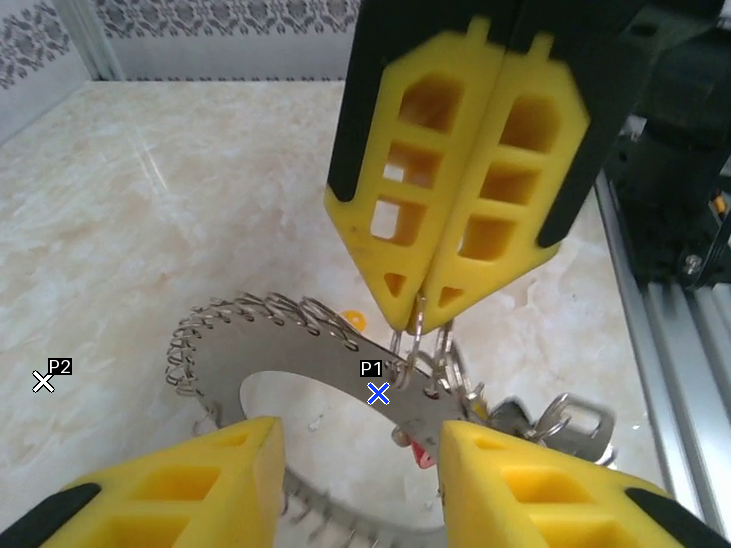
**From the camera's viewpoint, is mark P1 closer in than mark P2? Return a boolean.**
true

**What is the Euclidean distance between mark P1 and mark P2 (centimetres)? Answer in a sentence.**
The actual distance between mark P1 and mark P2 is close to 30.4 cm.

